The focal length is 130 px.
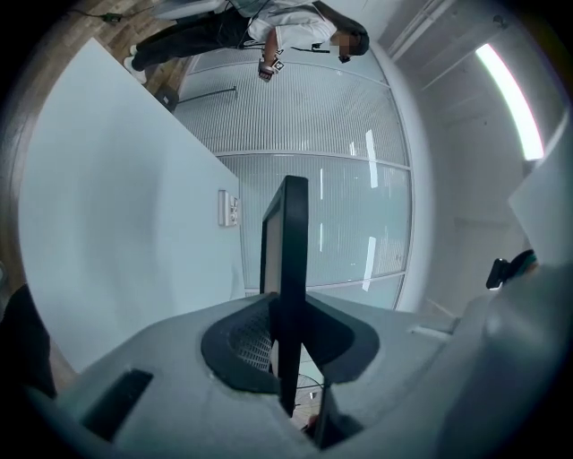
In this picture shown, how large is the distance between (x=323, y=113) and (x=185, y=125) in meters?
1.177

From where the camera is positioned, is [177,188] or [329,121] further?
[329,121]

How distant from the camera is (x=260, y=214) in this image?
96.9 cm

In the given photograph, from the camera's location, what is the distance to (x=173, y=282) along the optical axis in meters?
0.272

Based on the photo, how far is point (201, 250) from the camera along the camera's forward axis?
43.7cm

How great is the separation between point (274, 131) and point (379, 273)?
1.566 meters

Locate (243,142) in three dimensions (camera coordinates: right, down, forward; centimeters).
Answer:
(-33.2, -64.5, 89.5)

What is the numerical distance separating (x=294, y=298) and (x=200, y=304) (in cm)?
47.0

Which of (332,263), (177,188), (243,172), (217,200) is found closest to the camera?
(177,188)

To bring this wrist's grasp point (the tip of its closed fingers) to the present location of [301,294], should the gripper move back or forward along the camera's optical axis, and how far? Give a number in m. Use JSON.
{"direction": "back", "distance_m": 0.020}

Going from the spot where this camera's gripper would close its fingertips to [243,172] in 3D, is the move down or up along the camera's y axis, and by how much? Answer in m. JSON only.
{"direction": "up", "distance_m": 0.463}

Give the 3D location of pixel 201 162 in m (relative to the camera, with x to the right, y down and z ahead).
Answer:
(-0.308, -0.237, 0.413)

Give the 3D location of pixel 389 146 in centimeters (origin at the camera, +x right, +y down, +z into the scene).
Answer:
(98.1, -78.7, 99.8)

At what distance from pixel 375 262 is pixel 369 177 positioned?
0.772 meters

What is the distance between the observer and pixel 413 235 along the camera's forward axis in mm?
1115

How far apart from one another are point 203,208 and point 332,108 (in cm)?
128.6

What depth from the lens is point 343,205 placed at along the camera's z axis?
3.334ft

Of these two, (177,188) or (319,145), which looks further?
(319,145)

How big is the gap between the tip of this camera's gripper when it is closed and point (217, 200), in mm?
590

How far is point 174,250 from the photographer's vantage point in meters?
0.291

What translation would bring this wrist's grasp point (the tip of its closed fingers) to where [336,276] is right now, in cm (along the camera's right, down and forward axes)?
(41.3, 36.1, 97.3)

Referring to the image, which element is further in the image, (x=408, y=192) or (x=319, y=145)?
(x=408, y=192)

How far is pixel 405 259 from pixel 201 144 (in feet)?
6.084

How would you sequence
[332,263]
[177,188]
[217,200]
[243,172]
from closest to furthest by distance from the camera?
[177,188]
[217,200]
[243,172]
[332,263]

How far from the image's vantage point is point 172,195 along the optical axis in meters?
0.283

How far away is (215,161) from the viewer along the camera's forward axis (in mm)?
519

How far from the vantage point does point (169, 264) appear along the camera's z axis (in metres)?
0.269
